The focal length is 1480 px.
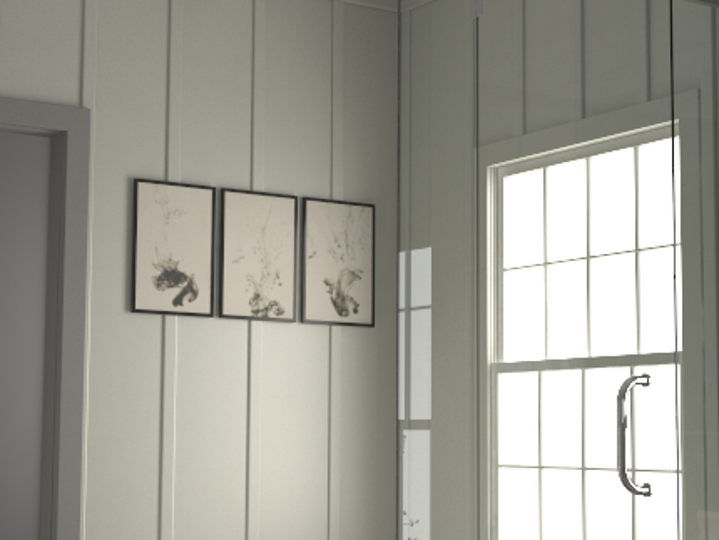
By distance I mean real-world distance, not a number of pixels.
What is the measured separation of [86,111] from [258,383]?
113 cm

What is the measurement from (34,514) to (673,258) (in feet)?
12.9

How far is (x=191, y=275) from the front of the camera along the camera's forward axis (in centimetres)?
510

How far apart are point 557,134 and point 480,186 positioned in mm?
263

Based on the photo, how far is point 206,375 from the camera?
5.12 meters

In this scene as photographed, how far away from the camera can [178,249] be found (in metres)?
5.09

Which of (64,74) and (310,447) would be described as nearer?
(64,74)

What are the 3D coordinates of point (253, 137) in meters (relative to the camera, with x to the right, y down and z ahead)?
(-0.38, -0.47, 5.31)

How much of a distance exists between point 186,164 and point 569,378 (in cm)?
244

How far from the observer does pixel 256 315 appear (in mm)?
5235

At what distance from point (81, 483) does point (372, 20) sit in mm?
2092

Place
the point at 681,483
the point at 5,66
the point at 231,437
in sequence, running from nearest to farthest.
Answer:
the point at 681,483 < the point at 5,66 < the point at 231,437

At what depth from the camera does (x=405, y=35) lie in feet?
11.8

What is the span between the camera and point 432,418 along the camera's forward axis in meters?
3.39

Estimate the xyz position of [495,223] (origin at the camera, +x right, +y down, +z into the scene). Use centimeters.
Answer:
(29, -10, 325)

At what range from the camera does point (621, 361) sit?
2.90 meters

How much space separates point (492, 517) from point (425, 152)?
0.87m

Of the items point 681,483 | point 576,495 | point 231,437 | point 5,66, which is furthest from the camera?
point 231,437

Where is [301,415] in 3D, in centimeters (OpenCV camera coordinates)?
(-21, 52, 531)

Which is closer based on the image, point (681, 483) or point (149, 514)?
point (681, 483)

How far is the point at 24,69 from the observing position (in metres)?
4.85

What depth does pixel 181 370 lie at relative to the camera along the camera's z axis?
5.06 meters

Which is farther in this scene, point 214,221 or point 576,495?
point 214,221
